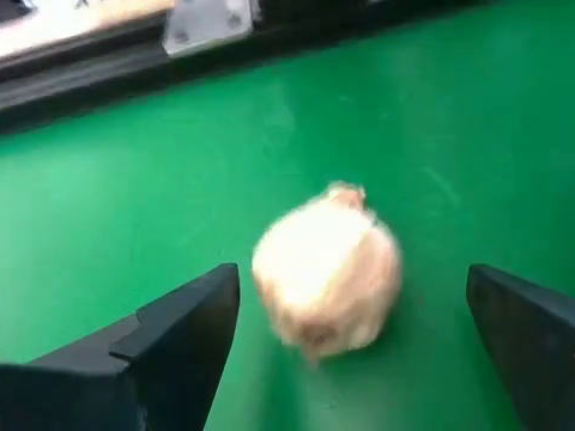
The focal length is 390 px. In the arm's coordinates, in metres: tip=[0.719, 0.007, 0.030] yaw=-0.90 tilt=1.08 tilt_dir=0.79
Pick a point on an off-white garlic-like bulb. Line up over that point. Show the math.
Off-white garlic-like bulb: at (328, 269)
Where the gripper would land: (358, 287)
Offset right in the picture ≈ -0.006 m
Offset up in the picture ≈ -0.003 m
Picture right, in the arm's axes = (cos(yaw), sin(yaw)) = (cos(-0.90), sin(-0.90)) = (0.622, -0.783)
Picture up, in the arm's axes = (-sin(yaw), cos(yaw)) = (0.783, 0.622)
Move = offset right × picture right + offset up × picture up = -0.006 × (0.622, -0.783) + (-0.003) × (0.783, 0.622) = (-0.006, 0.003) m
Goal = tip + move = (0.719, 0.007) + (-0.006, 0.003) = (0.713, 0.010) m
Distance to move = √((-0.006)² + 0.003²) = 0.007 m
Lined up already (within 0.02 m)? 0.007 < 0.02, so yes
